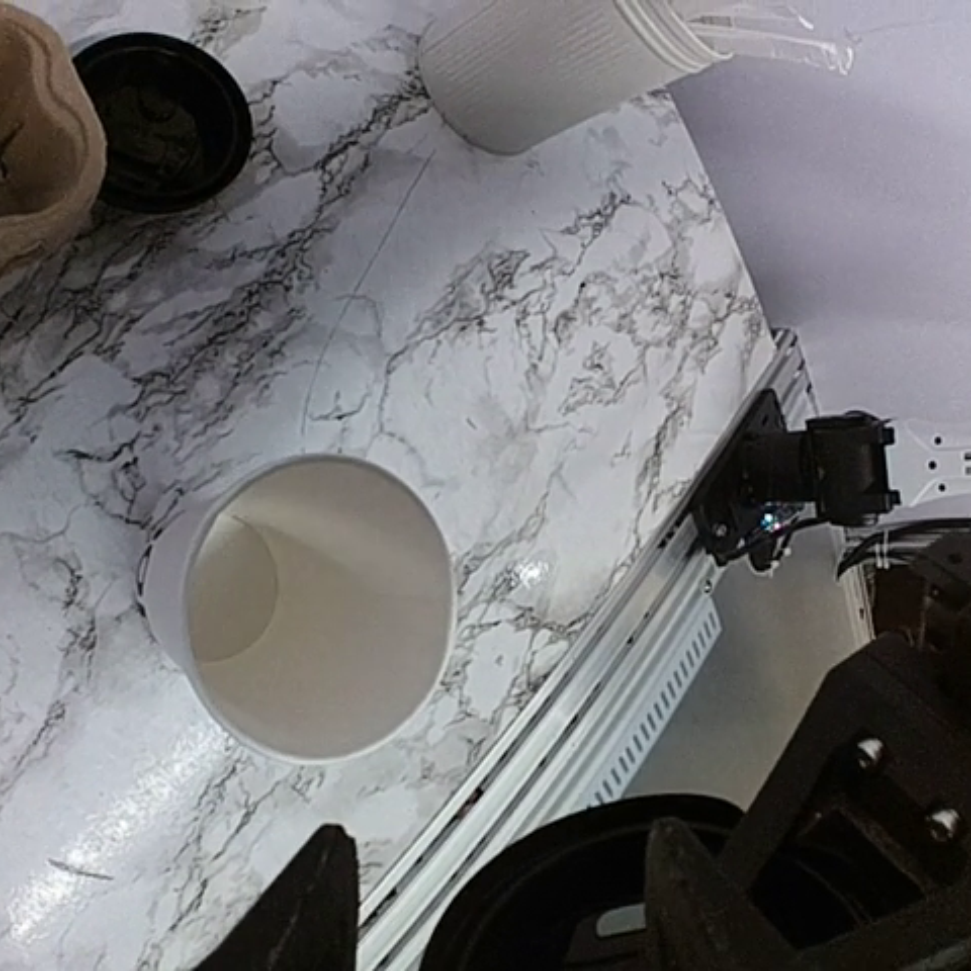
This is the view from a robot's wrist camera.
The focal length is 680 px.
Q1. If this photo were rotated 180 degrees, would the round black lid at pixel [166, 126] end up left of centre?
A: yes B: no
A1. B

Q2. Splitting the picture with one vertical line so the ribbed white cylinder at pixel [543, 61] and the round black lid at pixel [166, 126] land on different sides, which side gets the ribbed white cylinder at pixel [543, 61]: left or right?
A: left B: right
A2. B

